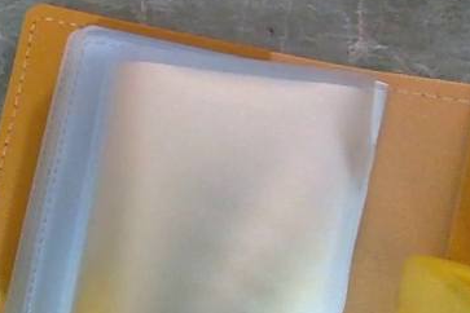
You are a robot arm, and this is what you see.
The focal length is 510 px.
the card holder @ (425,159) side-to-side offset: Right by 5 centimeters
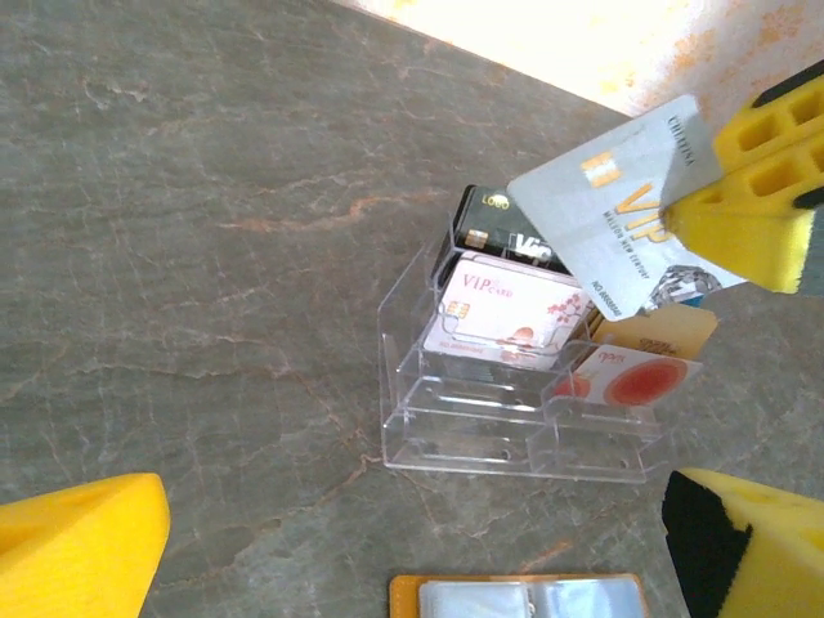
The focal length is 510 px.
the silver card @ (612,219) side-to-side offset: Right by 6 centimeters
